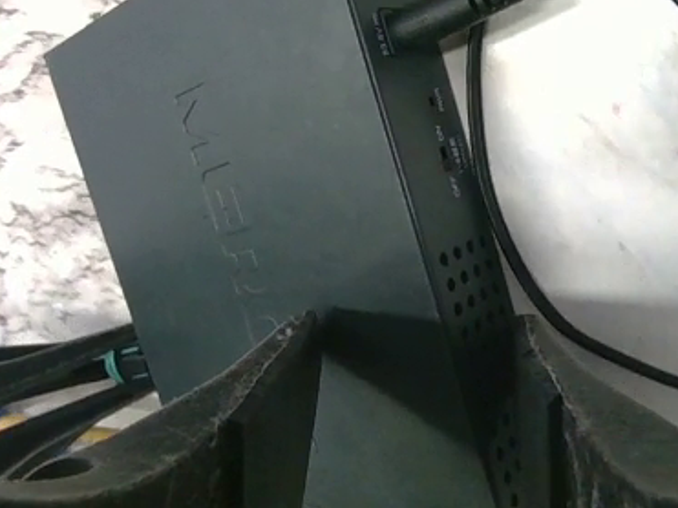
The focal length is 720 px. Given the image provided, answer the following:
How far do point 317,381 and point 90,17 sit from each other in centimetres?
13.7

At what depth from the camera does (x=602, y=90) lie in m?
0.126

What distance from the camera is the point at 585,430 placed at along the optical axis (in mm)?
82

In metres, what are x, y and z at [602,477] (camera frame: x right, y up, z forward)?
(0.025, -0.021, 0.065)

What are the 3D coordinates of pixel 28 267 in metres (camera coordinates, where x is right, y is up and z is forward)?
(-0.113, -0.005, 0.283)

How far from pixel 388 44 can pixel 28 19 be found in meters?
0.159

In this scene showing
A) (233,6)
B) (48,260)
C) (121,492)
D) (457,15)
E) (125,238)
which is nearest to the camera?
(121,492)

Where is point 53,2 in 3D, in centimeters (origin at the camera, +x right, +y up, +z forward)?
(-8.6, 7.7, 22.9)

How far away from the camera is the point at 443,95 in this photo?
0.458ft

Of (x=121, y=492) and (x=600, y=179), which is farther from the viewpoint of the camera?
(x=600, y=179)

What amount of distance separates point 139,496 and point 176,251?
114 millimetres

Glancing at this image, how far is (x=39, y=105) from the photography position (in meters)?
0.249

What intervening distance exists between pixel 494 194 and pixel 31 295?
20.5cm

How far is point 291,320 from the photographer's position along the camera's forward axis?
0.145m

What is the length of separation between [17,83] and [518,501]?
0.212 m

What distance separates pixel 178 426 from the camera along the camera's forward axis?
9.2cm

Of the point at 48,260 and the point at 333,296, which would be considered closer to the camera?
the point at 333,296

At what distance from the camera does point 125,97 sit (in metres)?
0.174

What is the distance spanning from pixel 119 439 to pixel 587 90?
0.318ft

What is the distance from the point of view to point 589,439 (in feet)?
0.256

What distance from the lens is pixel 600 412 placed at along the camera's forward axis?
0.087 metres

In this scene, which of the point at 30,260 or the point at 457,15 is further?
the point at 30,260

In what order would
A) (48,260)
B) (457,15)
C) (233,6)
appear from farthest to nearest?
(48,260), (233,6), (457,15)
